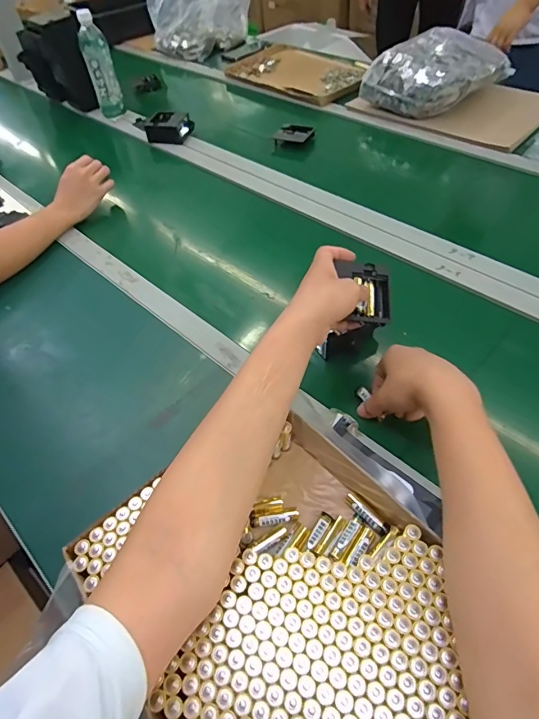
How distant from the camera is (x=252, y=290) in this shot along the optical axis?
0.686 meters

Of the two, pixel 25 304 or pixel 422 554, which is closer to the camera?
pixel 422 554

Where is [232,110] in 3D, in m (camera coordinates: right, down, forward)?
(-0.125, -0.837, 1.446)

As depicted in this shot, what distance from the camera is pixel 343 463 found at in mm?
444

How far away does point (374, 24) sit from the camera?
2.006 meters

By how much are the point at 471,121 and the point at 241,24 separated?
994mm

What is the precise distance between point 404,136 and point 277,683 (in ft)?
3.651

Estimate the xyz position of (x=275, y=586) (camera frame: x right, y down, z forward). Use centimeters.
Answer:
(0.5, 19.2, 36.5)

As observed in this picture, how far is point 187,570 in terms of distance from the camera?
0.317 m

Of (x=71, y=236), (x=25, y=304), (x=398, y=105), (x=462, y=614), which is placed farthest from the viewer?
(x=398, y=105)

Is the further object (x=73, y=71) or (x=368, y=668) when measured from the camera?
(x=73, y=71)

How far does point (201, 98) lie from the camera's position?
1.493 metres

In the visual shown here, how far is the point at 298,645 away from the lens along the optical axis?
1.106ft

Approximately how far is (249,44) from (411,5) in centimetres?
109.6

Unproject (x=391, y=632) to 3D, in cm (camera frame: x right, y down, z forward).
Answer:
(9.5, 21.3, 33.6)

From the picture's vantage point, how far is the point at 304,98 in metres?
1.134

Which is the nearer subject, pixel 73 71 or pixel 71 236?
pixel 71 236

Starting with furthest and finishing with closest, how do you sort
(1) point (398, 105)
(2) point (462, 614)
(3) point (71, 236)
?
(1) point (398, 105), (3) point (71, 236), (2) point (462, 614)

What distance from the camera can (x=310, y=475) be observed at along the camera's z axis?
475 millimetres

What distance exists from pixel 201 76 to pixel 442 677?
5.386ft

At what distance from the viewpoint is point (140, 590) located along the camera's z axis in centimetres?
30.0

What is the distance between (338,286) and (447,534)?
10.01 inches

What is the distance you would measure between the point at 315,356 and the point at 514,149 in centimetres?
71.7
